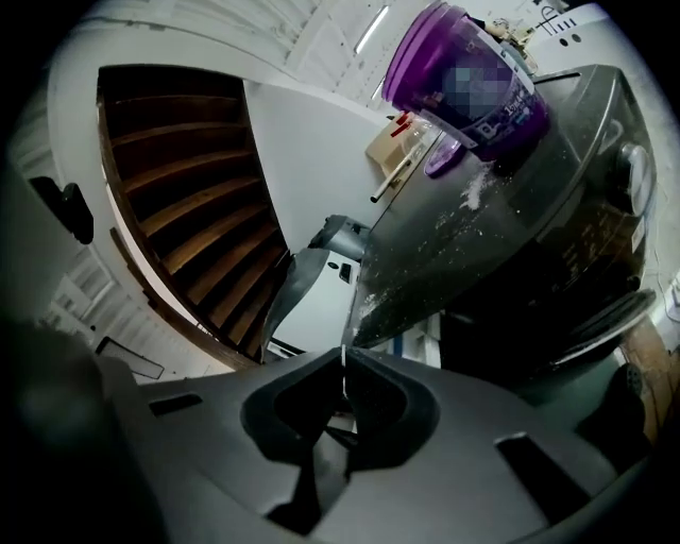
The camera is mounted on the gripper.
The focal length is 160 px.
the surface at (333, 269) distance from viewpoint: 68.9 cm
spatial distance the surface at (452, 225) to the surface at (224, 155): 163.6 cm
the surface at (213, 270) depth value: 107.9 cm
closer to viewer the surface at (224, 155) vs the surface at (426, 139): the surface at (426, 139)
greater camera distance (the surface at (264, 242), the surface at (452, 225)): the surface at (264, 242)
